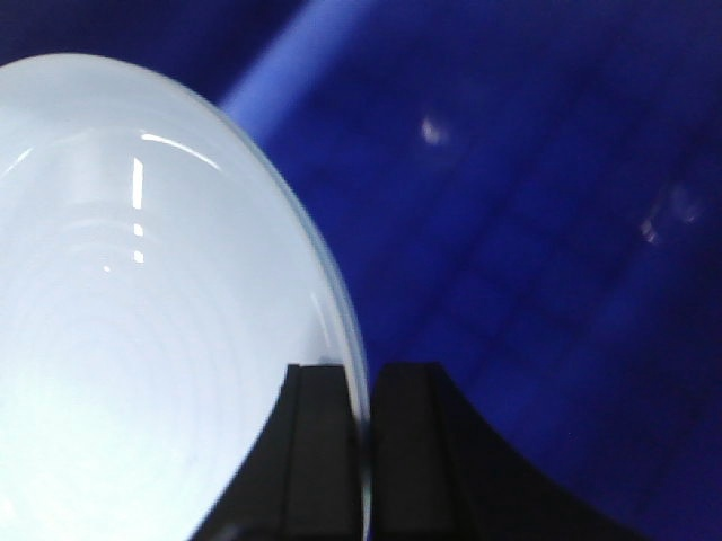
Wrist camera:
| point (422,298) camera depth | 26.9 centimeters |
| camera depth of the plate @ (135,327) | 14.9 centimeters |
| camera depth of point (602,463) | 24.3 centimeters |
| point (90,446) distance to camera | 15.3 centimeters |
| camera proximity point (592,461) vs point (340,41) | Point (592,461) |
